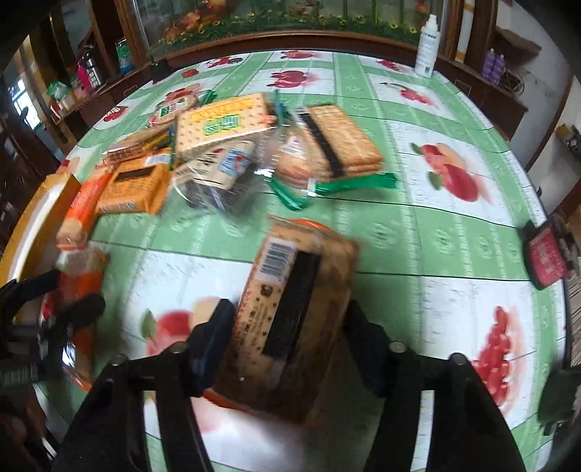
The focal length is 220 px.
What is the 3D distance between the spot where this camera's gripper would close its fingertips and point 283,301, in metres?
0.027

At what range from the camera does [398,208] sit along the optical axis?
0.153m

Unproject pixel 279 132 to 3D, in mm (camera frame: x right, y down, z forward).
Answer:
(-7, -90, 163)

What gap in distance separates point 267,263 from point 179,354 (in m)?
0.063

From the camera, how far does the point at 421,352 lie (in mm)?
104

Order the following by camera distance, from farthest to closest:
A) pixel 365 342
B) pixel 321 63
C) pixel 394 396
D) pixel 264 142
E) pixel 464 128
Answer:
pixel 321 63 → pixel 464 128 → pixel 264 142 → pixel 365 342 → pixel 394 396

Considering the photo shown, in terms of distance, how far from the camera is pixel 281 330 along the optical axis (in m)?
0.097

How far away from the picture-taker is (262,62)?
1.161 ft

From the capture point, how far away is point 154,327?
0.401 ft

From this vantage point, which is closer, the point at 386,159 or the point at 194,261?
the point at 194,261

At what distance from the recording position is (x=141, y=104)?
325 millimetres

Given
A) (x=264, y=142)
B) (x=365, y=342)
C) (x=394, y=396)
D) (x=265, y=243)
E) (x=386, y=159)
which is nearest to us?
(x=394, y=396)

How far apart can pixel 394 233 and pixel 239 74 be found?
390 millimetres

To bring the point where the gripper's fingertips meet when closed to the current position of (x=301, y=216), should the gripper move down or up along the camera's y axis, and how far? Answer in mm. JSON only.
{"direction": "up", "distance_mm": 57}

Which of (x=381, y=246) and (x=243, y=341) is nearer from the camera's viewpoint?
(x=243, y=341)

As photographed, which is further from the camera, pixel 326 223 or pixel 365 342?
pixel 326 223

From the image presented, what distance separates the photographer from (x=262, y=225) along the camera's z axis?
6.06 inches

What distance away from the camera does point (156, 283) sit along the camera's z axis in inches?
5.42

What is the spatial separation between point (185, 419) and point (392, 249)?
14.4 cm

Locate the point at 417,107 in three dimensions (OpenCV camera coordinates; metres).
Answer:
(0.189, -0.200, 0.239)

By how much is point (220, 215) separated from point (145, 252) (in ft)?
0.226

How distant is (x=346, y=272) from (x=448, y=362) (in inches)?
2.62

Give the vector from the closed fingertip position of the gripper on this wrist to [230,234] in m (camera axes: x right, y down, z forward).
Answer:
(-0.041, -0.044, 0.023)

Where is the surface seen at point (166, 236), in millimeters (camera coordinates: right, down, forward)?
(-94, -7, 156)

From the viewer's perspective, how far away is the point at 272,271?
0.112 metres

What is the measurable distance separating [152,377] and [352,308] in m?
0.094

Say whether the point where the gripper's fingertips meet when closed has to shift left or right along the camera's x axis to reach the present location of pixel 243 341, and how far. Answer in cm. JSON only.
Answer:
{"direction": "left", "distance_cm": 2.1}
